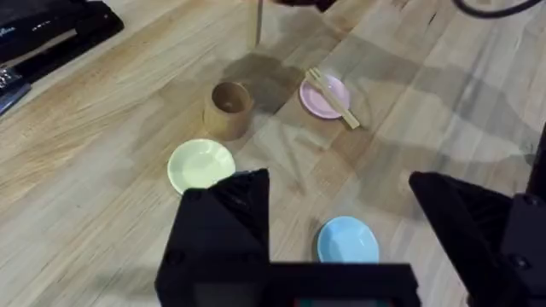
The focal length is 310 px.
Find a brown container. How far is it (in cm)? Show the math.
Pixel: (230, 101)
Opposite edges: (222, 139), (233, 82)
Size in the image = sqrt((233 - 222)^2 + (139 - 82)^2) = 58 px
Physical size ≈ 7.1 cm
Depth = focal length * physical size / size in the image = 310 * 7.1 / 58 = 37.9 cm
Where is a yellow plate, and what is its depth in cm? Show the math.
Pixel: (201, 163)
Opposite edges: (168, 171), (231, 155)
Size in the image = sqrt((231 - 168)^2 + (171 - 155)^2) = 65 px
Physical size ≈ 7.7 cm
Depth = focal length * physical size / size in the image = 310 * 7.7 / 65 = 36.7 cm
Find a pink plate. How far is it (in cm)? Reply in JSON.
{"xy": [313, 101], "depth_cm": 46.2}
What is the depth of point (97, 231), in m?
0.332
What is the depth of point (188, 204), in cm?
16.5
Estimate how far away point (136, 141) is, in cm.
38.2
